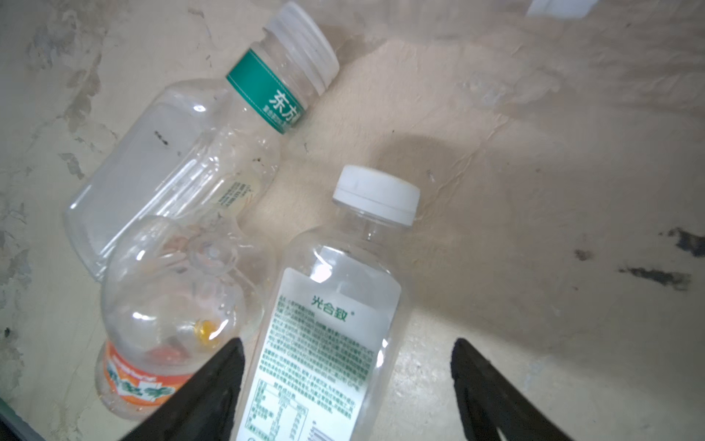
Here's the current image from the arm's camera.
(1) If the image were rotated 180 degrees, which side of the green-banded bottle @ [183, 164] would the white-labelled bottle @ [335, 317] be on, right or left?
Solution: left
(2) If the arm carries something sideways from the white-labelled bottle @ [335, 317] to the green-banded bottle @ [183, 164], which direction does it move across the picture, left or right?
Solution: left
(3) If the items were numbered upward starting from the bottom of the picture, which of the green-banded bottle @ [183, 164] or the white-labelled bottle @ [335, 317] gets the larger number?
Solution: the green-banded bottle
